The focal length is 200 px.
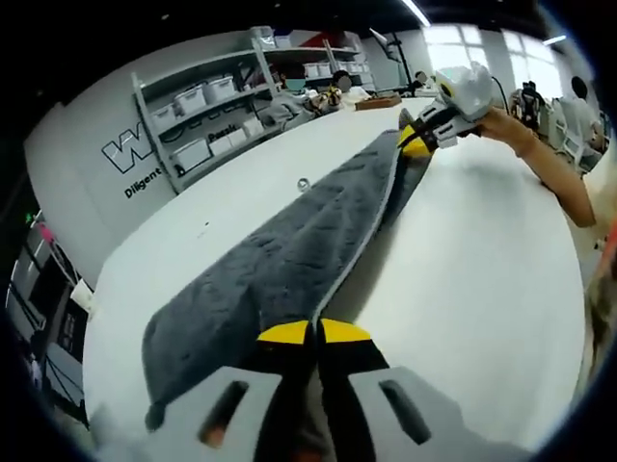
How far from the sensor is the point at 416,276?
0.514 feet

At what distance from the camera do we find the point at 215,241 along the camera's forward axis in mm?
312

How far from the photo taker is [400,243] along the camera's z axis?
193mm

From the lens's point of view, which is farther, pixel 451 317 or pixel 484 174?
pixel 484 174

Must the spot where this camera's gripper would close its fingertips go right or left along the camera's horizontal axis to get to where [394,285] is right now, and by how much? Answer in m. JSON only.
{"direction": "right", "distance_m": 0.071}

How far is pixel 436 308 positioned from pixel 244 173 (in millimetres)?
603

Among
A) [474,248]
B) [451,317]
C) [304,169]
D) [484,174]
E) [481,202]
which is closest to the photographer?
[451,317]

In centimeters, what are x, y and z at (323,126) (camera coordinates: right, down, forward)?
(4.9, -49.6, 87.1)

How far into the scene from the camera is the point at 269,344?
83 millimetres

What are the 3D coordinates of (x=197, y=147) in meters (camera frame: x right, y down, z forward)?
(-1.261, -0.916, 1.826)

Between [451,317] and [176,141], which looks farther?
[176,141]

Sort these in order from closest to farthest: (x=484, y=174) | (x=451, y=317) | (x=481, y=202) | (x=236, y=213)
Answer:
1. (x=451, y=317)
2. (x=481, y=202)
3. (x=484, y=174)
4. (x=236, y=213)

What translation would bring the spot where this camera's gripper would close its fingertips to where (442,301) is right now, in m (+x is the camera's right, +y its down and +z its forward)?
(0.104, 0.004, 0.006)

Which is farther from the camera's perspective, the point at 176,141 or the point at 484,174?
the point at 176,141

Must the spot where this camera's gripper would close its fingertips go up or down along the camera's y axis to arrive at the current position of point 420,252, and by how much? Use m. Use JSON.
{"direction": "up", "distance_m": 0.031}

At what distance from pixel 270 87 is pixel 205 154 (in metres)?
1.12

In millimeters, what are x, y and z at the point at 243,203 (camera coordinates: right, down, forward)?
(-142, -58, 397)

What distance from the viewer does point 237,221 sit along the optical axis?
0.34 metres

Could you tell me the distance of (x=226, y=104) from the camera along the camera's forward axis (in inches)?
87.38

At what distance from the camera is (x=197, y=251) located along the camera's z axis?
1.003ft

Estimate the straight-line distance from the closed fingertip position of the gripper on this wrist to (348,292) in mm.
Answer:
56

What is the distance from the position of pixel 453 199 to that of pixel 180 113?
229.2 cm

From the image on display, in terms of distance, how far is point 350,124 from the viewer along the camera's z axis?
2.471 ft

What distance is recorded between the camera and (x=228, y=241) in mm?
298

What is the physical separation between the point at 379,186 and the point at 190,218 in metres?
0.44

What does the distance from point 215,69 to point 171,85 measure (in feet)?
2.07

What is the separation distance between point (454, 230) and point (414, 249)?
55 mm
